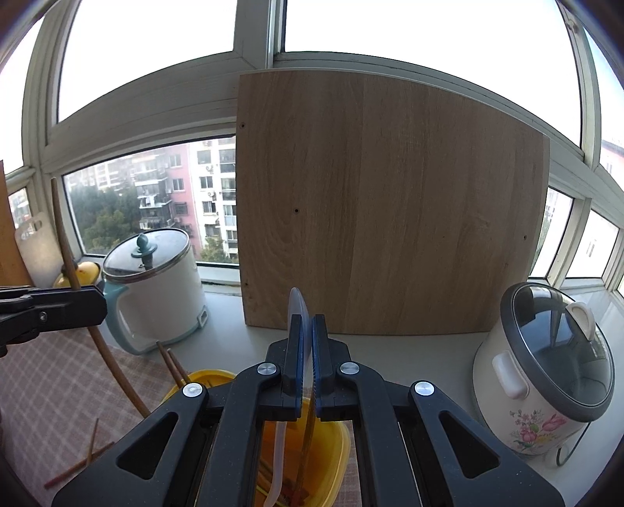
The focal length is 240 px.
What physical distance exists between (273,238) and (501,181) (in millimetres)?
379

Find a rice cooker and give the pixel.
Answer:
(546,367)

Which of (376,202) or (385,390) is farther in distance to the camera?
(376,202)

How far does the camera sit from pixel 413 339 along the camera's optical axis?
386 mm

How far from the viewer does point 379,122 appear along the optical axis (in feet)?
0.892

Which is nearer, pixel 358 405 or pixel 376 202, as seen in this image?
pixel 358 405

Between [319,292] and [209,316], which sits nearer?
[319,292]

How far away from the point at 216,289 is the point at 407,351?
0.401 metres

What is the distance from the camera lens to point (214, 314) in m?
0.431

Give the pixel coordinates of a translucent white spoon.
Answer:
(298, 302)

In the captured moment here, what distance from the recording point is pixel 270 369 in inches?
3.04

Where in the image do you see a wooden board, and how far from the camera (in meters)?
[390,203], 0.312 meters

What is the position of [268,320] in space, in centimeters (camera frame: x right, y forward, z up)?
(-6.7, 40.2, -10.5)

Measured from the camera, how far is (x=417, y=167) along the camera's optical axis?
28.9cm

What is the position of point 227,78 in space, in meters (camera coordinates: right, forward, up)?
(-0.122, 0.275, 0.277)

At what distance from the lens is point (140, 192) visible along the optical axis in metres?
0.452

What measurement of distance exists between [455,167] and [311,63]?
0.917 ft

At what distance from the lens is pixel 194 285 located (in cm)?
37.0

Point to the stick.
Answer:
(64,238)

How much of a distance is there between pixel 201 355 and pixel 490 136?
58.0 centimetres

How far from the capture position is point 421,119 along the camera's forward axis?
0.263 m
